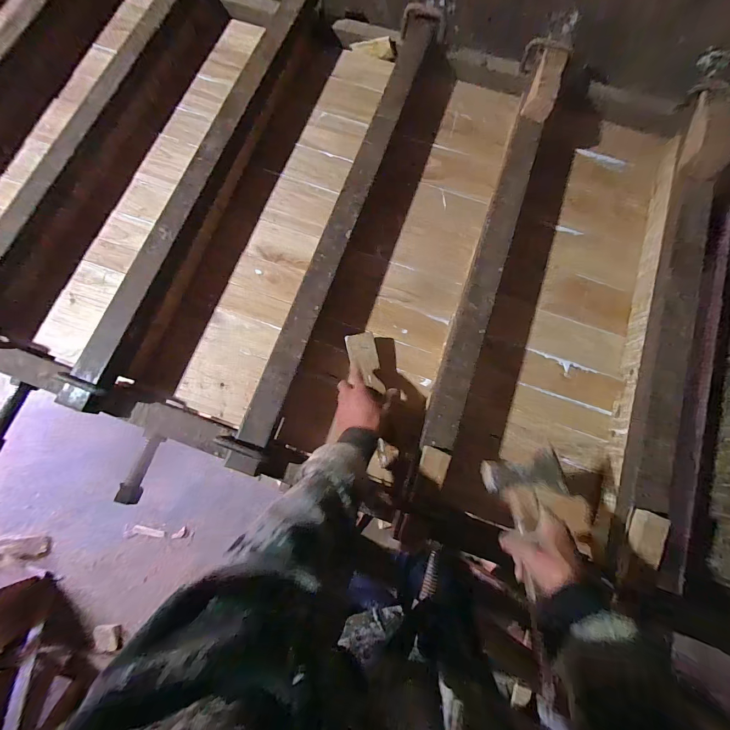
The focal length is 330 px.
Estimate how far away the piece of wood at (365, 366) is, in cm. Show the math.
Opposite edges: (365, 332), (379, 393)
Actual span: about 12.4 cm
Apparent span = sqrt((379 - 365)^2 + (393 - 332)^2) = 63 px
Depth = focal length * actual span / apparent span = 330 * 12.4 / 63 = 65.0 cm
